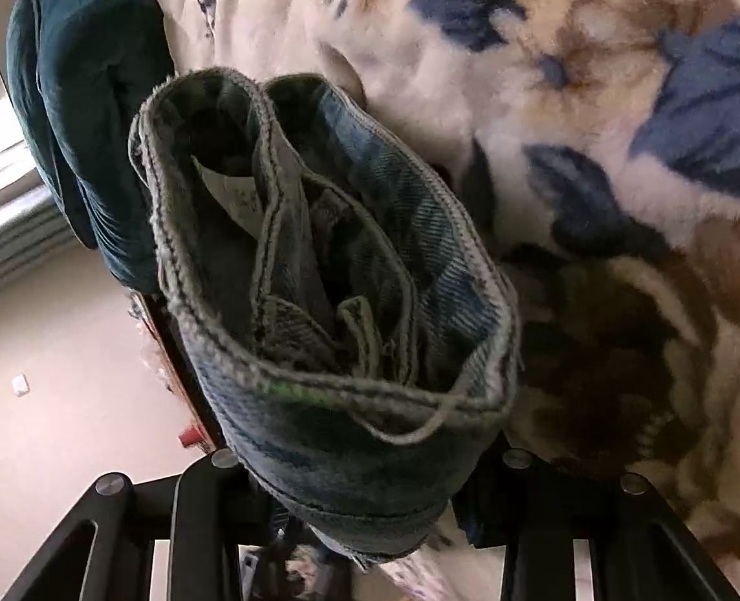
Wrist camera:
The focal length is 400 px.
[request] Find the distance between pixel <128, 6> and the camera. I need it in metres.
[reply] About 0.32m.
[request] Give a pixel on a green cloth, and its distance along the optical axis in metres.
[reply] <82, 87>, 0.37m
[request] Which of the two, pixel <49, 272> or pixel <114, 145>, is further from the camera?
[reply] That's pixel <49, 272>.
